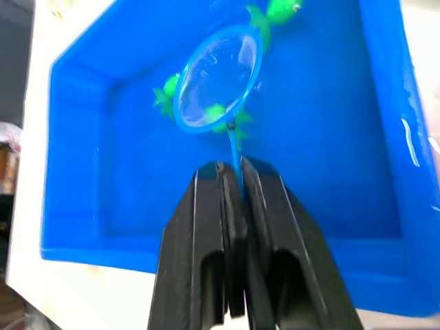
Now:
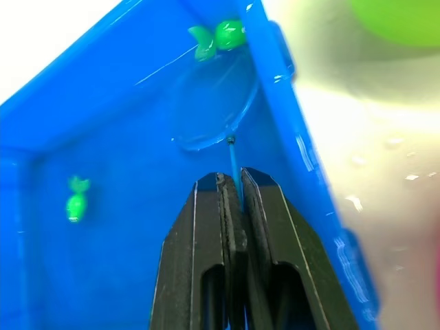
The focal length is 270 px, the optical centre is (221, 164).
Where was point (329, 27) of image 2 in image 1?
out of view
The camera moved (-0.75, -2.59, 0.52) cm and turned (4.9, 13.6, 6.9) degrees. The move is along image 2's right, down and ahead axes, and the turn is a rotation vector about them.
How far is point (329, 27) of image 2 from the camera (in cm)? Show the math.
In image 1: out of view, so can't triangulate
Depth: about 15.5 cm
